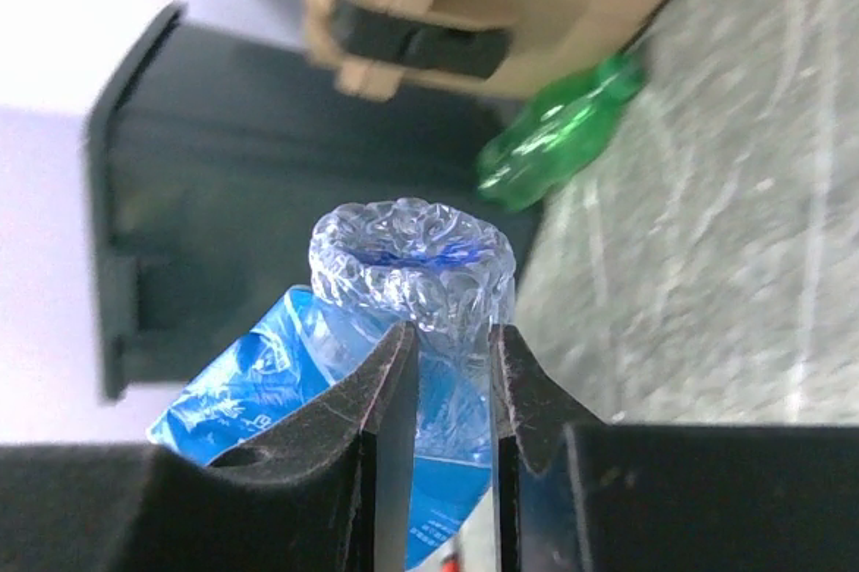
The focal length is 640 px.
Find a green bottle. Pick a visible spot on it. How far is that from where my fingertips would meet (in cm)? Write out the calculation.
Where the fingertips would meet: at (458, 335), depth ≈ 14.9 cm
Green bottle: at (556, 140), depth ≈ 46.0 cm
Ahead = object depth − fingertip depth = 46.0 − 14.9 = 31.1 cm
Right of the fingertips ≈ 5.8 cm
Down from the fingertips ≈ -10.2 cm
Distance = √(ahead² + right² + down²) = √(31.1² + 5.8² + (-10.2)²) = 33.2 cm
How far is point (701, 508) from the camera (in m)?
0.031
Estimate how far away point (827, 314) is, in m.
0.267
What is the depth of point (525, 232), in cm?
55.3
